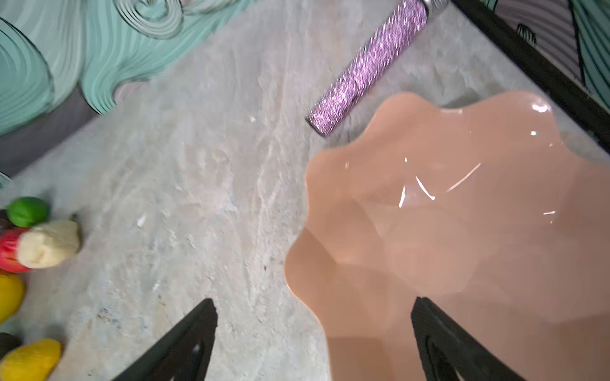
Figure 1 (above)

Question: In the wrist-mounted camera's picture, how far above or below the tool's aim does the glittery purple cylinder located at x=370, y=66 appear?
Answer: 0.093 metres up

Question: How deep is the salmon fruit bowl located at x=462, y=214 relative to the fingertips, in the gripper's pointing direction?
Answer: 0.118 metres

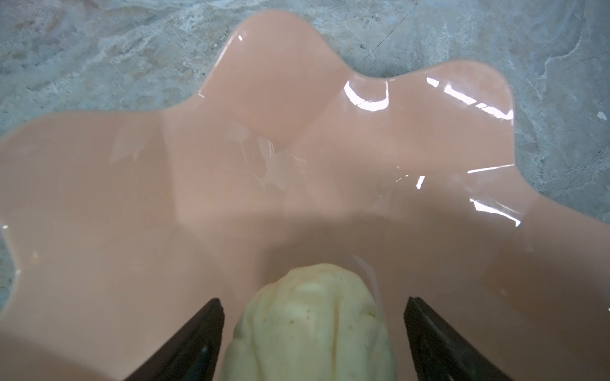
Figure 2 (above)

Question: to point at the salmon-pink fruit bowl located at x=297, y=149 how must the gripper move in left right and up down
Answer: 0.007 metres left and 0.053 metres up

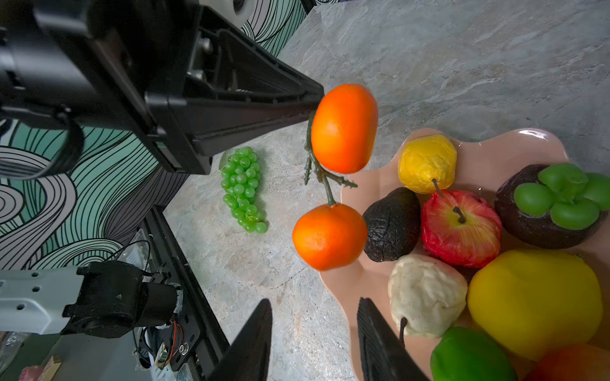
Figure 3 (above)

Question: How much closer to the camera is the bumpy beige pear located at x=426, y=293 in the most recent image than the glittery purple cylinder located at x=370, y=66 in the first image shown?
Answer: 0.087 metres

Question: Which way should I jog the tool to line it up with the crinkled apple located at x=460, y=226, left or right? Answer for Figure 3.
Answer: Right

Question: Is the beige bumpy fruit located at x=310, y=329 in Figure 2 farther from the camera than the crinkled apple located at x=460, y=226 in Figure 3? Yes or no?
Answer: No

